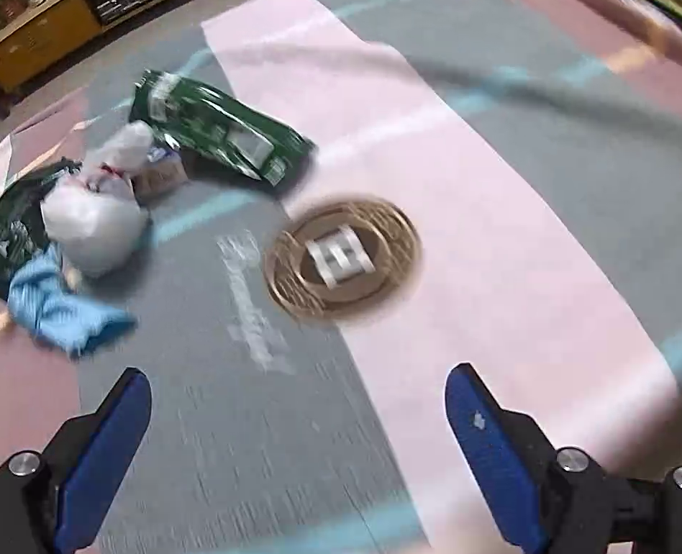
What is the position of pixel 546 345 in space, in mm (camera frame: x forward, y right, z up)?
(184, 93, -32)

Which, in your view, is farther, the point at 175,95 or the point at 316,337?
the point at 175,95

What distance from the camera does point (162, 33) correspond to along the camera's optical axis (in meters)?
1.658

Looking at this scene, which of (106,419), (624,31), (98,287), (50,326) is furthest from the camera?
(624,31)

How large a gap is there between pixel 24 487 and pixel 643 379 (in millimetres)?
220

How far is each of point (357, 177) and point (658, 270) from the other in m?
0.182

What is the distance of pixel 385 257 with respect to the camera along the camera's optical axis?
227 millimetres

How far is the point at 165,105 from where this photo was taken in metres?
0.274

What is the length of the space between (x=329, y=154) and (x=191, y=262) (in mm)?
111

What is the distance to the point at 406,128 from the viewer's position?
27.6cm

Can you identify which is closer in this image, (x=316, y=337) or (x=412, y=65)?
(x=316, y=337)

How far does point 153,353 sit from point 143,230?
97 millimetres

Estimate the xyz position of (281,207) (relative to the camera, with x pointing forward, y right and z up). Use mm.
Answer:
(261, -35, 41)

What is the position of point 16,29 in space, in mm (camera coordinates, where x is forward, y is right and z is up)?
(1444, -1532, 1178)

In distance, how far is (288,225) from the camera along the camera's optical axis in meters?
0.253

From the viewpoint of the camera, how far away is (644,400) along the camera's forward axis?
0.159 metres

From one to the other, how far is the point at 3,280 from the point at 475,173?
320 millimetres

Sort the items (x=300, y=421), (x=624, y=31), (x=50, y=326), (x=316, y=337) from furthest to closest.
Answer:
(x=624, y=31) → (x=50, y=326) → (x=316, y=337) → (x=300, y=421)

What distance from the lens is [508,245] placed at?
215 millimetres

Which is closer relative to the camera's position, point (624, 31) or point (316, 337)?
point (316, 337)

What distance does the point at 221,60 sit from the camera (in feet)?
1.245

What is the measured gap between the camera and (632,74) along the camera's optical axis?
0.263 meters

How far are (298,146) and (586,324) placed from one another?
19.5 centimetres
